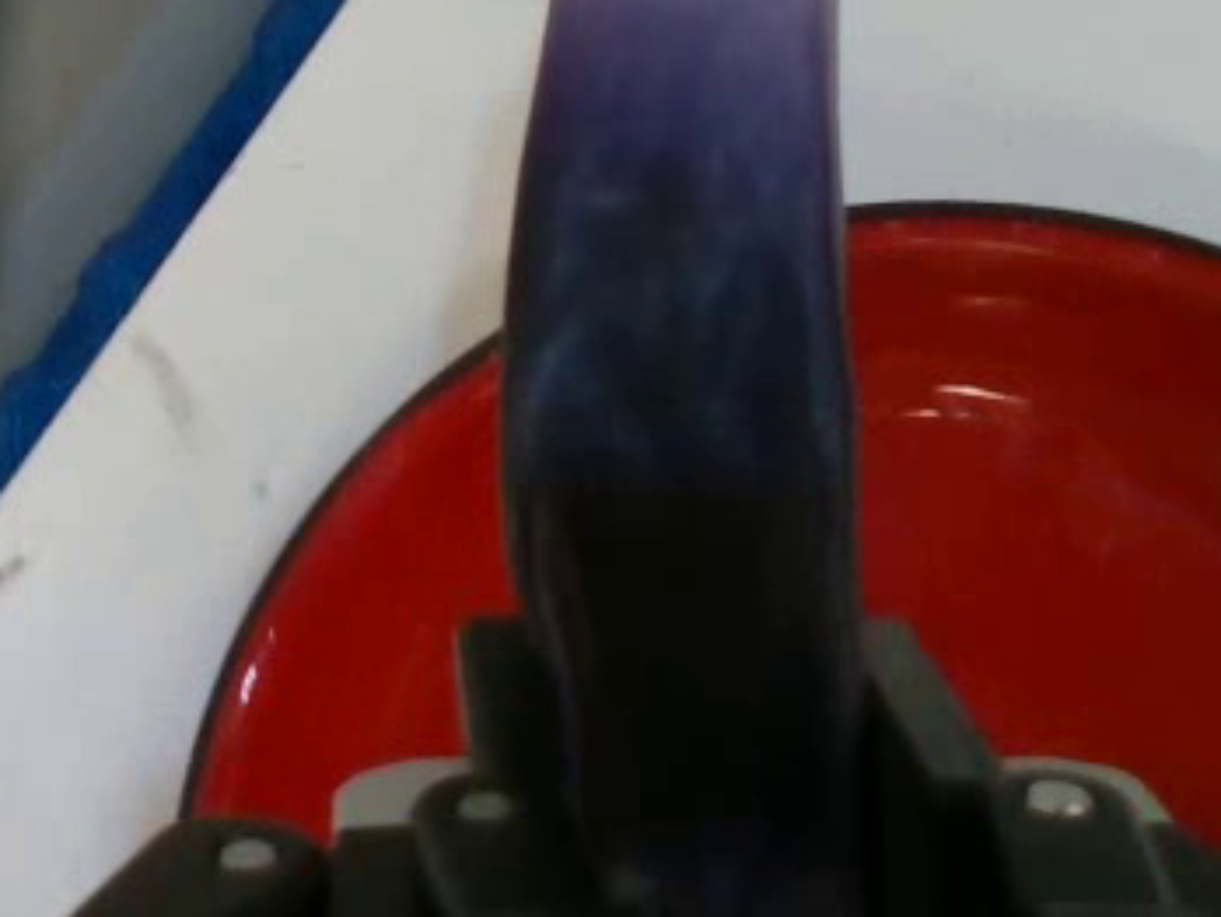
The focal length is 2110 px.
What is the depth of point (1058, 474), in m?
0.367
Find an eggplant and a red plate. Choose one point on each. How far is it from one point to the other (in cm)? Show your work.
Eggplant: at (687, 337), depth: about 15.1 cm
Red plate: at (1145, 481), depth: about 36.1 cm
Gap across the image: about 11.7 cm
Depth gap = 36.1 - 15.1 = 21.0 cm
Straight-line distance = sqrt(gap across the image^2 + depth gap^2) = sqrt(11.7^2 + 21.0^2) = 24.0 cm
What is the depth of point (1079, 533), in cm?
36.5
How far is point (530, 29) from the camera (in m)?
0.420
